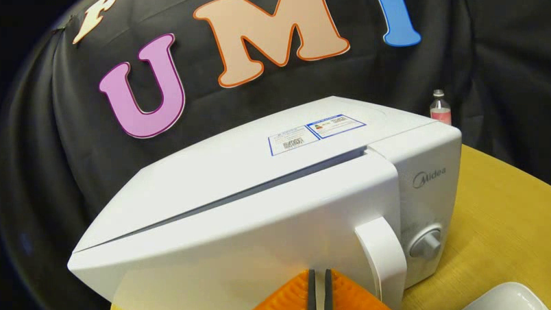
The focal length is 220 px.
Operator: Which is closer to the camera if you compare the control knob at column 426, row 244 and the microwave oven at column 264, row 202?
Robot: The microwave oven.
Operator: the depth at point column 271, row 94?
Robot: 542 millimetres.
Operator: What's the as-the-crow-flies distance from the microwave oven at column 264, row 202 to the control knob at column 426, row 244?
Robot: 147 millimetres.
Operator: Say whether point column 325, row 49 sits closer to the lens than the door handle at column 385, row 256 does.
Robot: Nope.
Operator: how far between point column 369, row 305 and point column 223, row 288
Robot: 101 millimetres.
